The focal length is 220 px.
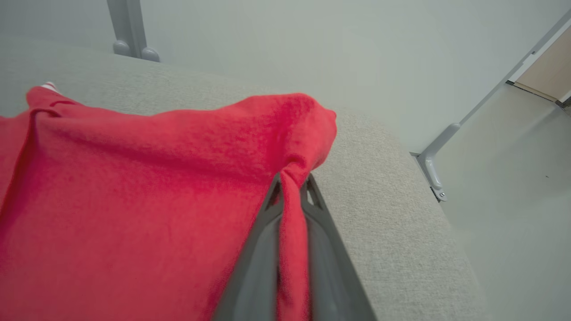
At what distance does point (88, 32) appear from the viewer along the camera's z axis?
0.508 m

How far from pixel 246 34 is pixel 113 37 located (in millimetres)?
326

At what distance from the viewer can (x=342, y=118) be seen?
1.055 feet

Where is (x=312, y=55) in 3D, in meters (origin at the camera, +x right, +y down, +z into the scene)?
(0.069, -0.262, 0.551)

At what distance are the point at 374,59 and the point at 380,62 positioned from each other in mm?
19

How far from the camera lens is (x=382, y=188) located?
0.793ft

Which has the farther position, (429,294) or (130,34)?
(130,34)

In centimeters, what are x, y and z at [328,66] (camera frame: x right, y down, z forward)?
(11.6, -24.2, 57.2)

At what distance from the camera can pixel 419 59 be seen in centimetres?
56.0

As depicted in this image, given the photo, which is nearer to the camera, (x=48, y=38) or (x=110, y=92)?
(x=110, y=92)

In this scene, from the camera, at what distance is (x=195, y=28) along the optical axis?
1.646ft

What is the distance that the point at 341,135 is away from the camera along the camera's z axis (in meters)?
0.286

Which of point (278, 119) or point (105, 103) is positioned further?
point (105, 103)

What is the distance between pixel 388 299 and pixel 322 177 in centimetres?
11.2

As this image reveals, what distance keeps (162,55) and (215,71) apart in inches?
5.18

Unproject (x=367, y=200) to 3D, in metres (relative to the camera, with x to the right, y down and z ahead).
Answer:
(0.083, 0.042, 0.221)

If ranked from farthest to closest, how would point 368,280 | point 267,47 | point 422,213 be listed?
point 267,47 → point 422,213 → point 368,280

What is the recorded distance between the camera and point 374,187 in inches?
9.38

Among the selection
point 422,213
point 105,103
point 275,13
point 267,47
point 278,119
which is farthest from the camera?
point 267,47

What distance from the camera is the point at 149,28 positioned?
1.637 feet

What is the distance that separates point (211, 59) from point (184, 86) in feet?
1.131

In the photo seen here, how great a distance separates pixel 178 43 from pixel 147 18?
76mm

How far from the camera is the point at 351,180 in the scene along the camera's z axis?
23.4 centimetres
